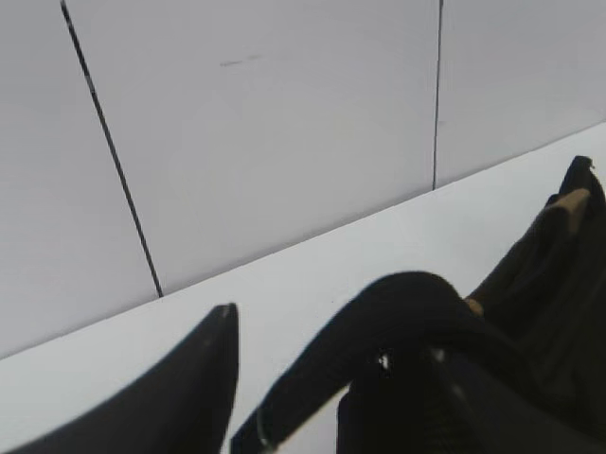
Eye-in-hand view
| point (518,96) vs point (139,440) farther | point (518,96) |
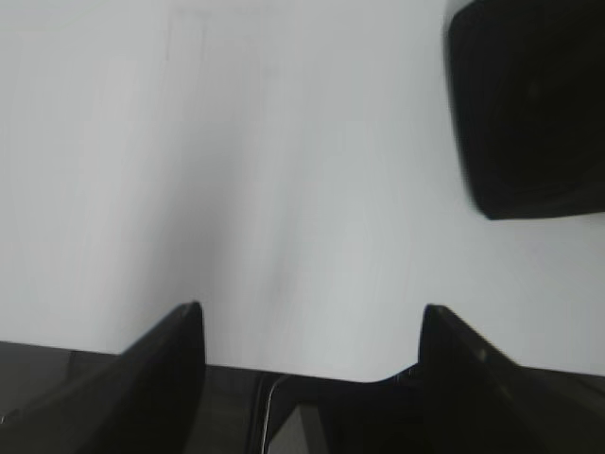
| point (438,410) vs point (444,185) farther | point (444,185) |
